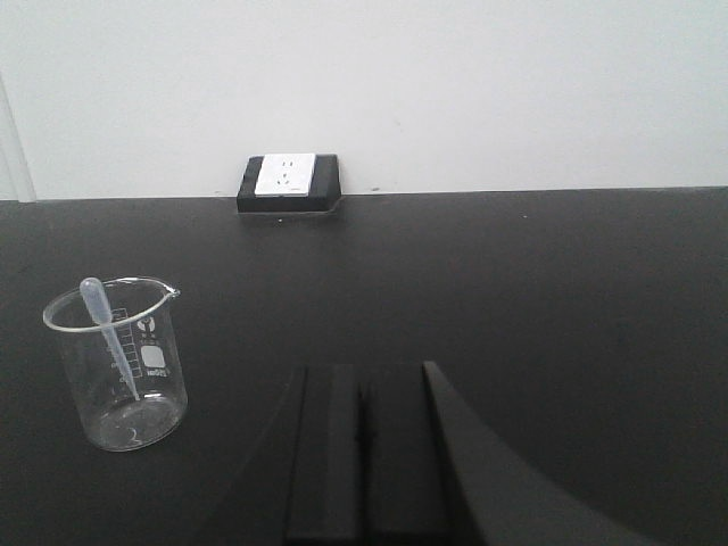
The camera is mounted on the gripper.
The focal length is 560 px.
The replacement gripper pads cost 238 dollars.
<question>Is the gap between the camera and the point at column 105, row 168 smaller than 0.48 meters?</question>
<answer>no</answer>
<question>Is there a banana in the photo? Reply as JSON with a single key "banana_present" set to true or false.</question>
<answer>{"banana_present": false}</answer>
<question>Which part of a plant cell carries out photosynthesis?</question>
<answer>The chloroplast</answer>
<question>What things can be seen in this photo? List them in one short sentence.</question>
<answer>A clear beaker holding a plastic pipette, a black block with a white outlet plate, dark gripper fingers, a black tabletop and a white wall.</answer>
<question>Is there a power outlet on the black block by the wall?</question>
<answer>Yes, there is.</answer>
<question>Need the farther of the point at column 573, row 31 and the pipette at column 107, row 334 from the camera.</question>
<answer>the point at column 573, row 31</answer>
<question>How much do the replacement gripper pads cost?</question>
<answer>238 dollars</answer>
